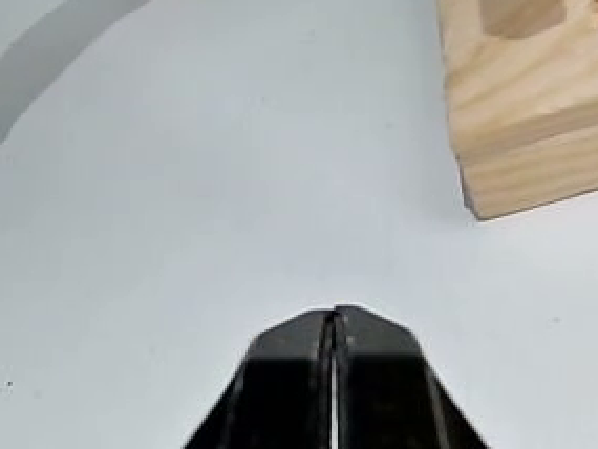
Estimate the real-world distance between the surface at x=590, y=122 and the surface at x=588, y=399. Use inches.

2.3 inches

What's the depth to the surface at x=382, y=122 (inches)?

7.9 inches

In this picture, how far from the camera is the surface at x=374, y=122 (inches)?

8.0 inches

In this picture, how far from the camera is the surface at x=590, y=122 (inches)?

5.4 inches

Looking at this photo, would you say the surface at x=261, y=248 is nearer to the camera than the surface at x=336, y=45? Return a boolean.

true

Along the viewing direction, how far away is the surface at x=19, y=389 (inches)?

8.5 inches

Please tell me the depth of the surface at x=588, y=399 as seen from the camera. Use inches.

4.9 inches

